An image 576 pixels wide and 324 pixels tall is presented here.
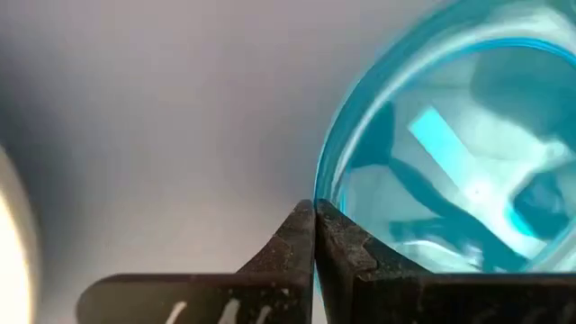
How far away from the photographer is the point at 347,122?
0.108 metres

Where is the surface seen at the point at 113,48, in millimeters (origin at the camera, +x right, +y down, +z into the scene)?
(-53, -35, 86)

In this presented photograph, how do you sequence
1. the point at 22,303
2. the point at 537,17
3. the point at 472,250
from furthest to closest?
the point at 472,250 → the point at 537,17 → the point at 22,303

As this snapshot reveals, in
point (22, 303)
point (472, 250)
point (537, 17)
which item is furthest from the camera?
point (472, 250)

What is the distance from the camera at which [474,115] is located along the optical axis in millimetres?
118

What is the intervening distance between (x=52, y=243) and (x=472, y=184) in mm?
168

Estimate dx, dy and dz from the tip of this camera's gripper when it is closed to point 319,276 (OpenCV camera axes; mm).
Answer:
(-1, 15, -20)

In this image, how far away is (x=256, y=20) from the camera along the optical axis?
3.51 inches

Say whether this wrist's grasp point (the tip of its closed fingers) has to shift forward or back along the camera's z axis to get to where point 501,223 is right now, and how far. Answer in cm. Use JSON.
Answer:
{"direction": "forward", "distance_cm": 2.5}

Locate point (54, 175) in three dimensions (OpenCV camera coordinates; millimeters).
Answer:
(-79, 3, 96)

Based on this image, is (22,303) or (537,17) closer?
(22,303)

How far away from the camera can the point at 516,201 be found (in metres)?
0.132

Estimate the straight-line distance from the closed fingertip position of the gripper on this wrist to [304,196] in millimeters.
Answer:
9

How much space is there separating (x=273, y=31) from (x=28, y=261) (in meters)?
0.102

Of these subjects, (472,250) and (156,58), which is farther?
(472,250)

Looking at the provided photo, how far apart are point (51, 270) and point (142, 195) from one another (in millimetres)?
47

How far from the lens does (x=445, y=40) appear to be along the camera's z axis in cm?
10.5

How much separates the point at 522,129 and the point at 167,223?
0.150m

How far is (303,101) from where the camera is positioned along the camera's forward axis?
0.100 metres

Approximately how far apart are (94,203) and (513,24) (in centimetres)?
16.6

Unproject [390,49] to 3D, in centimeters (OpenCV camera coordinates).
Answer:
(3.5, -4.0, 10.1)

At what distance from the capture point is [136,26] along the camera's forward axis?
8.5cm

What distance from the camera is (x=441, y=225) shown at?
0.426 ft

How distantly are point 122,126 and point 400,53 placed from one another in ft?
0.323

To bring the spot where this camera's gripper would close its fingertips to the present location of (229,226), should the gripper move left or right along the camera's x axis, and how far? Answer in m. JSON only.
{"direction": "left", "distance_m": 0.033}

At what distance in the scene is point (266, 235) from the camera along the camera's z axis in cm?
11.6

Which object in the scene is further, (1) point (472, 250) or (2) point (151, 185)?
(1) point (472, 250)
